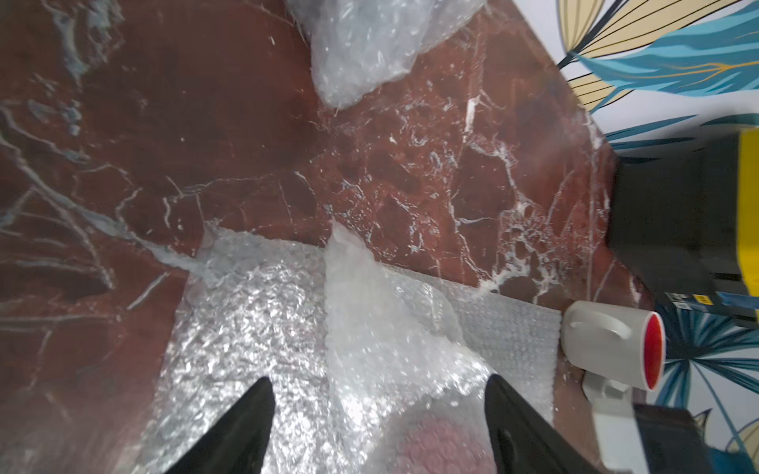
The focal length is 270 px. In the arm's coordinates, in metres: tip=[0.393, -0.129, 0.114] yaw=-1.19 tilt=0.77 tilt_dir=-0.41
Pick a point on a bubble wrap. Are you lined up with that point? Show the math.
Bubble wrap: pixel (249, 331)
Going straight down, the gripper lands at: (296, 324)
Error right in the picture: about -0.028 m
Error up in the picture: about 0.000 m
Picture right, in the arm's axes = (cos(yaw), sin(yaw)) = (cos(-1.19), sin(-1.19)) = (0.372, -0.928)
Picture up, in the arm's axes = (-sin(yaw), cos(yaw)) = (0.928, 0.372)
Move = error right * picture right + error up * picture up = -0.028 * (0.372, -0.928) + 0.000 * (0.928, 0.372) = (-0.010, 0.026) m
Goal = tip + move = (0.393, -0.129) + (-0.010, 0.026) = (0.383, -0.103) m
Distance to move = sqrt((-0.010)^2 + 0.026^2) = 0.028 m
Lined up (within 0.02 m)? 0.028 >= 0.02, so no
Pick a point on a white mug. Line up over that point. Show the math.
White mug: pixel (612, 338)
Going straight down, the gripper lands at: (296, 324)
Error right in the picture: about 0.340 m
Error up in the picture: about -0.052 m
Picture right, in the arm's axes = (cos(yaw), sin(yaw)) = (cos(-1.19), sin(-1.19)) = (0.372, -0.928)
Picture up, in the arm's axes = (-sin(yaw), cos(yaw)) = (0.928, 0.372)
Move = error right * picture right + error up * picture up = 0.340 * (0.372, -0.928) + (-0.052) * (0.928, 0.372) = (0.078, -0.335) m
Goal = tip + move = (0.393, -0.129) + (0.078, -0.335) = (0.471, -0.464) m
Distance to move = sqrt(0.078^2 + (-0.335)^2) = 0.344 m
Lined up before moving (within 0.02 m)? 0.344 >= 0.02, so no
